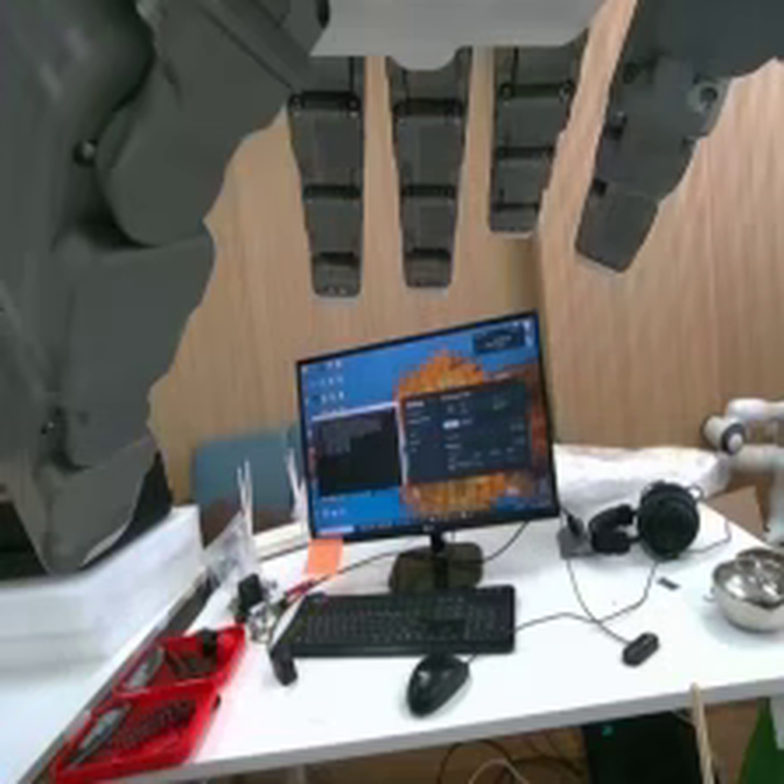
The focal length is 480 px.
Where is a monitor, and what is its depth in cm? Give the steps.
Pixel: (435, 435)
Edge pixels: (306, 458), (546, 432)
Span in the image = √((546 − 306)² + (458 − 432)²) = 241 px
True span ≈ 53.1 cm
Depth = focal length × true span / span in the image = 480 × 53.1 / 241 = 105.8 cm
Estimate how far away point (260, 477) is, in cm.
260.1
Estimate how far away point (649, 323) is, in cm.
244.9
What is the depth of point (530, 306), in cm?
270.4
